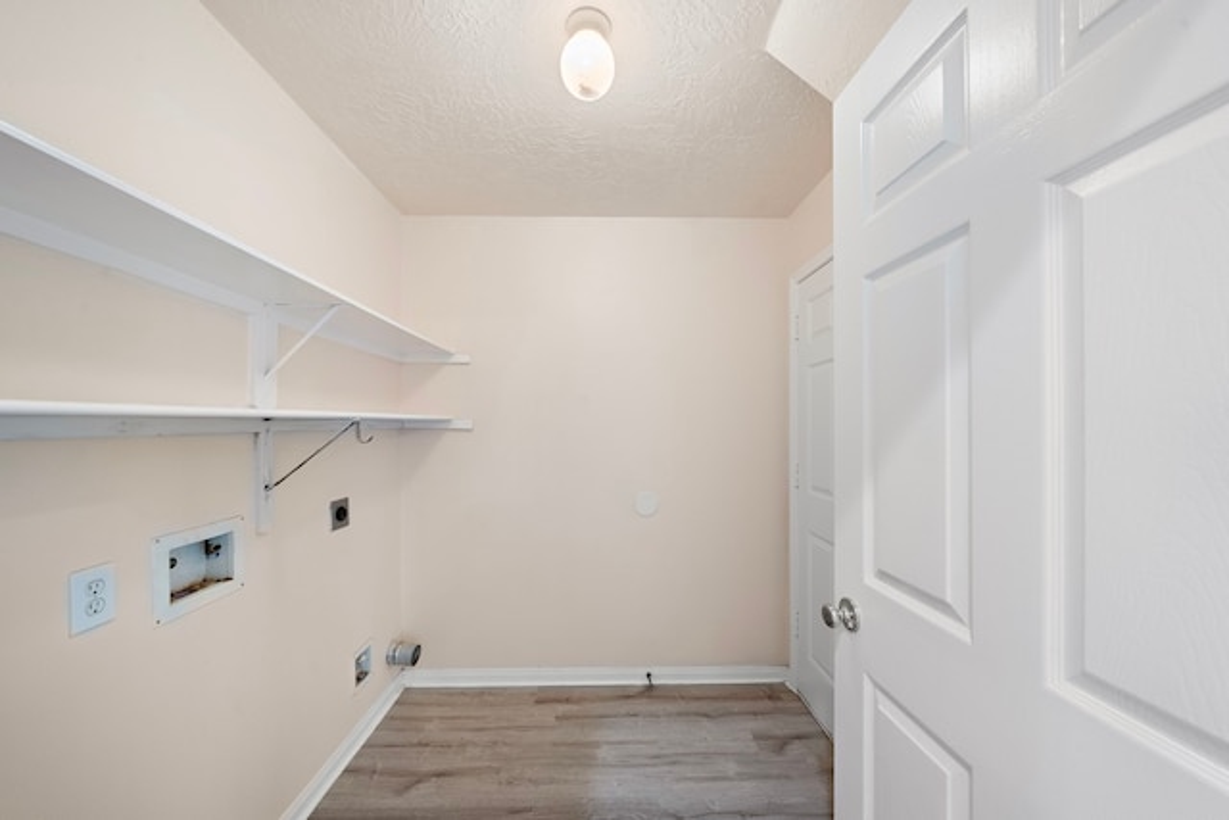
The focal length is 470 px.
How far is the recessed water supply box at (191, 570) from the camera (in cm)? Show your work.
Edge pixels: (241, 517), (156, 622)
Actual span ≈ 33.9 cm
Apparent span = √((241 − 156)² + (622 − 517)²) = 135 px
Distance from the camera = focal length × actual span / apparent span = 470 × 33.9 / 135 = 118.0 cm
